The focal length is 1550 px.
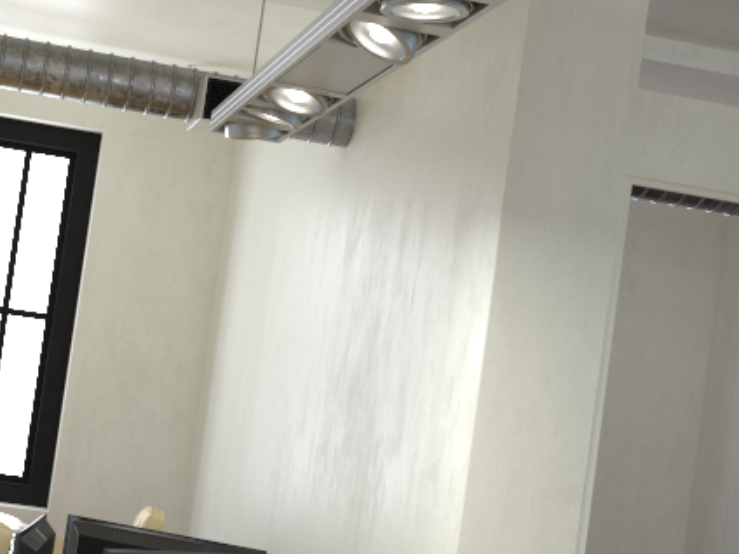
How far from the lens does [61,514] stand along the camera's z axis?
1298 cm

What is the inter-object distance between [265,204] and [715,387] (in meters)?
4.99

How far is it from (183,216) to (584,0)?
6954mm

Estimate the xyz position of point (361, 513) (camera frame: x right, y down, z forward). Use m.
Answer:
(-0.05, 1.24, 8.13)

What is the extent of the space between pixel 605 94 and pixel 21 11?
577 centimetres

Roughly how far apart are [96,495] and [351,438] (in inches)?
203

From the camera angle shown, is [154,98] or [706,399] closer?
[154,98]

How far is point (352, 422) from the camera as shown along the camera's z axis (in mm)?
8563

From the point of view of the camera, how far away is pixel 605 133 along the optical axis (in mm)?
6980

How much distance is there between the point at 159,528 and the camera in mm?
9837

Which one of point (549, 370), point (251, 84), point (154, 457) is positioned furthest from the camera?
point (154, 457)

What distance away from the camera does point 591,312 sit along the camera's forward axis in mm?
6920

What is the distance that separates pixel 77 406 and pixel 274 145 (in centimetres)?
300

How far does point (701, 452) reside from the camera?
14.6m

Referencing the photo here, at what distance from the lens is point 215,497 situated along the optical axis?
1200cm

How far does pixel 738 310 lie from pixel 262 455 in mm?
5566

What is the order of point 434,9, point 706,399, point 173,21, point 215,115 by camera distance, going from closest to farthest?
point 434,9, point 215,115, point 173,21, point 706,399

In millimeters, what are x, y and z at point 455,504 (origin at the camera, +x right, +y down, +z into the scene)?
(366, 994, 6789)

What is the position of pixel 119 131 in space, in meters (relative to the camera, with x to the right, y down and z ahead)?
(-2.18, -1.26, 13.30)

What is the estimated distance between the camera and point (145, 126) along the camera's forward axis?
1336 cm

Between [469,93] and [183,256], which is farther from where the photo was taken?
[183,256]

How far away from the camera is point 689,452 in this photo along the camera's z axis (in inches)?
575

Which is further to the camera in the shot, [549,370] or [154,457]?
[154,457]
